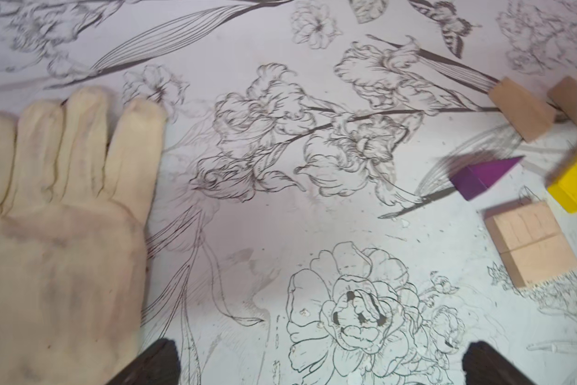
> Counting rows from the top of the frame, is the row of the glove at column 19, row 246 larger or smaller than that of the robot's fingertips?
The row number is smaller for the glove at column 19, row 246.
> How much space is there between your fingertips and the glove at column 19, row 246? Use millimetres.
Right now, the glove at column 19, row 246 is 234 millimetres from the gripper tips.
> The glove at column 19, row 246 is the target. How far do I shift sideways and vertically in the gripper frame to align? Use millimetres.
The in-plane displacement from the gripper axis to the glove at column 19, row 246 amounts to 204 millimetres to the left and 42 millimetres down.
